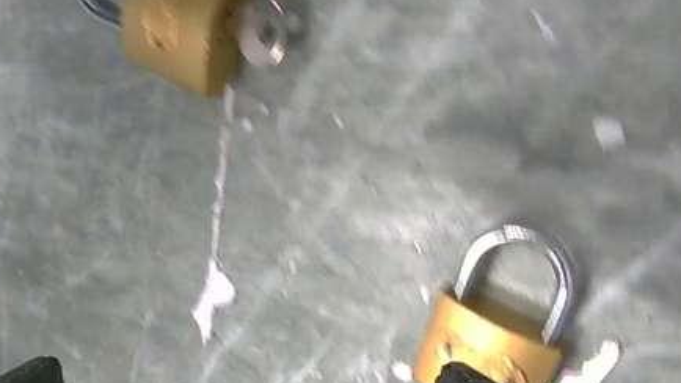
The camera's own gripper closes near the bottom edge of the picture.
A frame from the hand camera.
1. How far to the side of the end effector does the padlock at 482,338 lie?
The sideways correction needed to align the end effector with the padlock at 482,338 is 2.5 in right.
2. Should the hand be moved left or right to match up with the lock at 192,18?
Relative to the end effector, the lock at 192,18 falls on the left.
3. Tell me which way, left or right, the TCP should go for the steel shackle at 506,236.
The steel shackle at 506,236 lies to the gripper's right.
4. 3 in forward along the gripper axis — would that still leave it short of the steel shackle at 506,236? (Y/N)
N.
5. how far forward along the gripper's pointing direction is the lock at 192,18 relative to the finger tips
Along the tool axis, the lock at 192,18 sits beyond the tool tip by 4.5 in.
